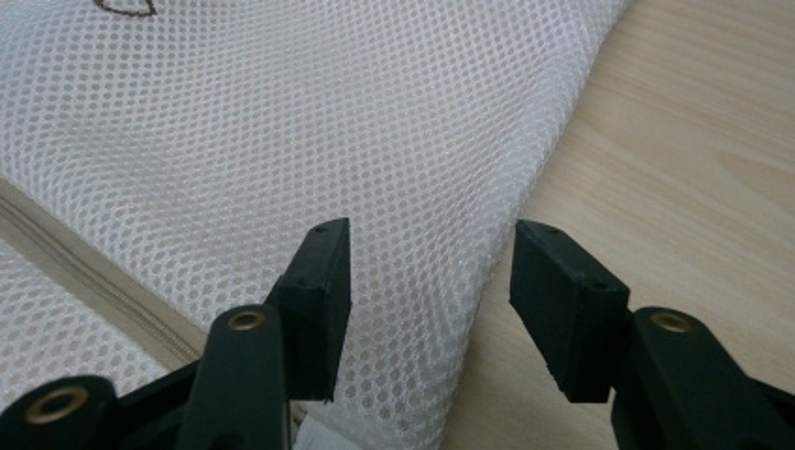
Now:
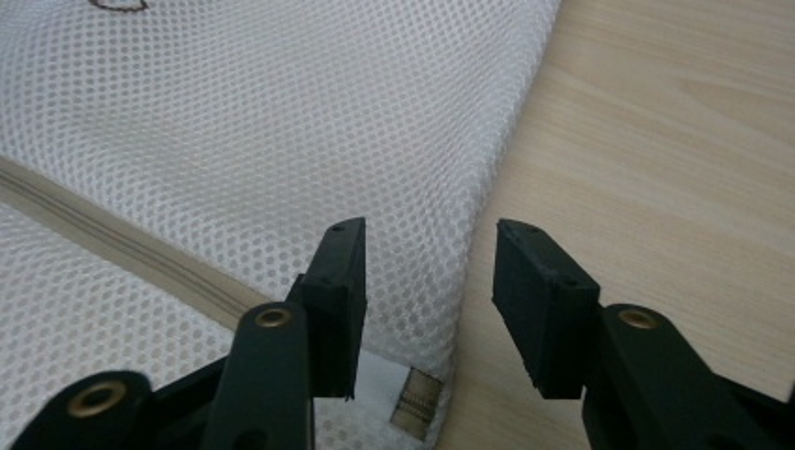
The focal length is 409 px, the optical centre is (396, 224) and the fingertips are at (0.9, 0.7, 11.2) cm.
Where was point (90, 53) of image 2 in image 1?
[87, 57]
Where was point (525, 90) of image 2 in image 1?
[557, 135]
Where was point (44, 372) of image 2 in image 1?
out of view
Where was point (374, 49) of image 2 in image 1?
[391, 83]
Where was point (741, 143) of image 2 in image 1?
[780, 230]
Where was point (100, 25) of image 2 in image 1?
[101, 28]
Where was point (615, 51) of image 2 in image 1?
[650, 112]
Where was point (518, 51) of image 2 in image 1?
[552, 94]
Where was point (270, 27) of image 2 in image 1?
[284, 46]
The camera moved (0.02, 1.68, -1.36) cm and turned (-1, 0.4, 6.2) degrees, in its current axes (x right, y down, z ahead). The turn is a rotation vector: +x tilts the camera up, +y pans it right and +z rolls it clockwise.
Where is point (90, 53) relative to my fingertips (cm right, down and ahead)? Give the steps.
Same point in image 1: (87, 57)
Lens distortion: small
Corrected for the turn = (87, 57) rotated by (1, -0.4, -6.2) degrees = (64, 83)
Parallax in y = 83 − 53 = 30 px
Pixels from centre = 83 − 224 = -141 px
Depth = (focal length × move down − pixels from centre × move ahead) ÷ parallax = (409 × 1.68 − (-141) × (-1.36)) ÷ 30 = (687.12 − 191.76) ÷ 30 = 495.36 ÷ 30 = 16.5 cm
Right of the camera ≈ -12.5 cm
Down from the camera ≈ -7.0 cm
From the fingertips = (right, down, depth) − fingertips = (-12.5, -7.0, 16.5) − (0.9, 0.7, 11.2) = (-13.4, -7.7, 5.3) cm
Is that point where the fingertips would close? no
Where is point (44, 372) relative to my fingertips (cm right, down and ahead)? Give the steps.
Same point in image 1: out of view, so can't triangulate
Estimated depth ≈ 9.9 cm
Right of the camera = (x − centre x) × depth ÷ focal length = (44 − 396) × 9.9 ÷ 409 = -8.5 cm
Down from the camera = (y − centre y) × depth ÷ focal length = (372 − 224) × 9.9 ÷ 409 = 3.6 cm
From the fingertips = (right, down, depth) − fingertips = (-8.5, 3.6, 9.9) − (0.9, 0.7, 11.2) = (-9.4, 2.9, -1.3) cm
Is that point where the fingertips would close? no
